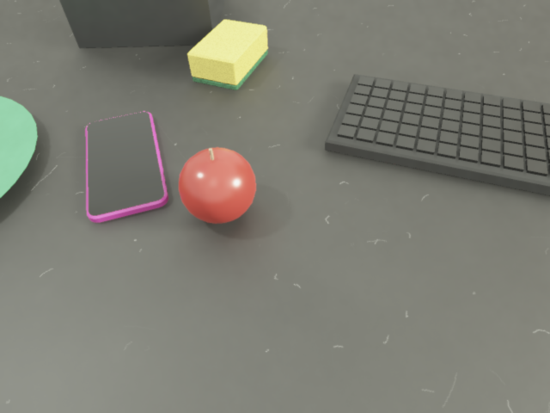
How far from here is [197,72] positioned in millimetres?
490

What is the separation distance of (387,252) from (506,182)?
13.6cm

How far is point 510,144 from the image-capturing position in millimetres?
380

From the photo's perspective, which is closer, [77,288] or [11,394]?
[11,394]

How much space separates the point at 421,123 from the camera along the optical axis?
40.9 cm

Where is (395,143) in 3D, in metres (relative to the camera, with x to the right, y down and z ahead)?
(0.117, -0.061, 0.391)

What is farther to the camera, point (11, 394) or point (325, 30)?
point (325, 30)

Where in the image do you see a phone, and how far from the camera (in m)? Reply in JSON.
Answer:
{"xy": [123, 167], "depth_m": 0.390}

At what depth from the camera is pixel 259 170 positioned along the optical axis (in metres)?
0.392

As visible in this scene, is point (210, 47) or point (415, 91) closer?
point (415, 91)

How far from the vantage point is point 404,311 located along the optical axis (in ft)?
0.952

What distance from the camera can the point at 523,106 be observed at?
0.418m

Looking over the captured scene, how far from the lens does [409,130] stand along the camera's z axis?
398 mm

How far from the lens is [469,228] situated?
33.7cm

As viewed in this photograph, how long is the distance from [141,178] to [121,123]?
95mm

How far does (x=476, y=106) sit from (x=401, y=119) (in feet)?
0.265

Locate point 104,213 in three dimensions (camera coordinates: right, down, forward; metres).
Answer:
(-0.148, 0.006, 0.351)

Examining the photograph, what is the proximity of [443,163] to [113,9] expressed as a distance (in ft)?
1.488
